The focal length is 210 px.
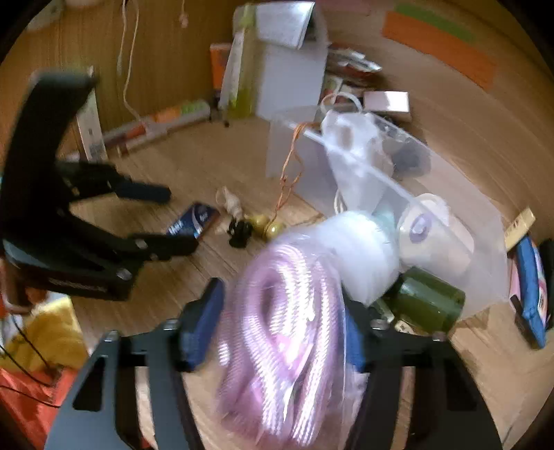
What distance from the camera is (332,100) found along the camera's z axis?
0.268 metres

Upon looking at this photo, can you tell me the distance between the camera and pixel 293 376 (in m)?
0.077

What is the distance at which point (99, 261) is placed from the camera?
82mm

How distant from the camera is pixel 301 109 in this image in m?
0.191

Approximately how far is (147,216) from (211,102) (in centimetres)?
31.2

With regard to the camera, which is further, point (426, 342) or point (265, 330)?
point (265, 330)

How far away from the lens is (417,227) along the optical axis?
0.130 m

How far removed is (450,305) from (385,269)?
63 mm

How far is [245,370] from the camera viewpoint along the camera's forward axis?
0.085 m

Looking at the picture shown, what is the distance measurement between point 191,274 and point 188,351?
94 mm

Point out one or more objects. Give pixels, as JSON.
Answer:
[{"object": "clear plastic bin", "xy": [449, 194]}]

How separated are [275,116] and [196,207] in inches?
4.33

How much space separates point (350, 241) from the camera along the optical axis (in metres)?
0.115

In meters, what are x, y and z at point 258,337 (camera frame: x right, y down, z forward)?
(-0.007, 0.051, 0.093)

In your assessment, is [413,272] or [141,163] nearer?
[413,272]

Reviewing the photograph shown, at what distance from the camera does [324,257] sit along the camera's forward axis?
0.356ft

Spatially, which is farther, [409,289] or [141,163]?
[141,163]

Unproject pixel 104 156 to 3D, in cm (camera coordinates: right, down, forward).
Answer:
(-24.7, -10.7, 22.5)
